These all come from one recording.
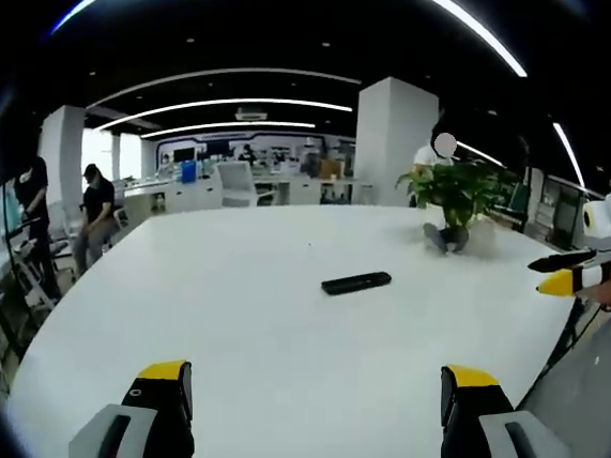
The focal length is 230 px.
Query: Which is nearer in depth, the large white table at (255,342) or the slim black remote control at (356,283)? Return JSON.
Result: {"answer": "large white table"}
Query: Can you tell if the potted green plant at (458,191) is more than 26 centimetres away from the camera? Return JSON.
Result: {"answer": true}
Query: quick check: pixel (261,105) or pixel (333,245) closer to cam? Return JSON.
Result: {"answer": "pixel (333,245)"}
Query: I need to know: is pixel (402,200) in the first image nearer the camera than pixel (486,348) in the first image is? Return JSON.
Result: {"answer": false}
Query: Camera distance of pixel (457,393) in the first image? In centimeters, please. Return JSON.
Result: {"answer_cm": 5.5}
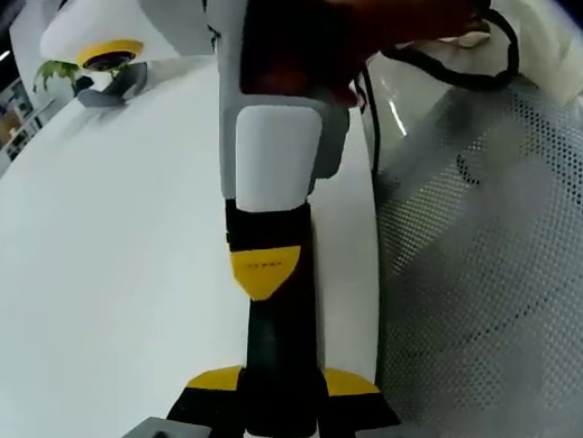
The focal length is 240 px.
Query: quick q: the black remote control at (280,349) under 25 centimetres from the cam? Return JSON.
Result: {"answer": true}
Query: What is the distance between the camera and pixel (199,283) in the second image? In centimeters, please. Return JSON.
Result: {"answer_cm": 14.5}
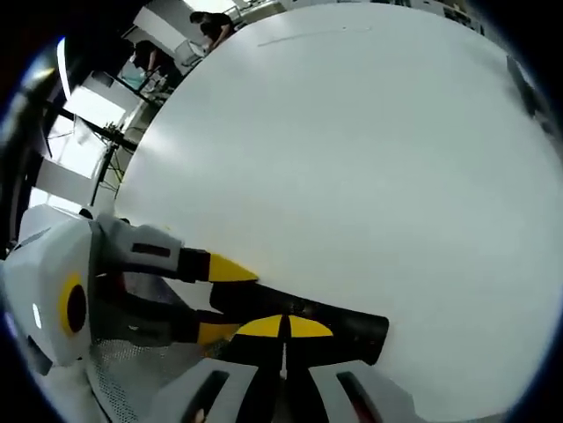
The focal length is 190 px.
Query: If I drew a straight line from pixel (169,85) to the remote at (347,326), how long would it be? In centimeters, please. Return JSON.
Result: {"answer_cm": 239.6}
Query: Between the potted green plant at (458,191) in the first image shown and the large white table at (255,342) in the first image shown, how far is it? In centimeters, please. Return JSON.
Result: {"answer_cm": 71.9}
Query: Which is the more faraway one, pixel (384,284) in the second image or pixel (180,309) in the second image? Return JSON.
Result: {"answer": "pixel (384,284) in the second image"}
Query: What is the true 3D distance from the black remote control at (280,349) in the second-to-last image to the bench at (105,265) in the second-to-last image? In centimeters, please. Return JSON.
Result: {"answer_cm": 15.8}
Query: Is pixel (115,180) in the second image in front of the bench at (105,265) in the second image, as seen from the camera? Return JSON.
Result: {"answer": false}
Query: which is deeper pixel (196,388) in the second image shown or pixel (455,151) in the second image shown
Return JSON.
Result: {"answer": "pixel (455,151) in the second image shown"}
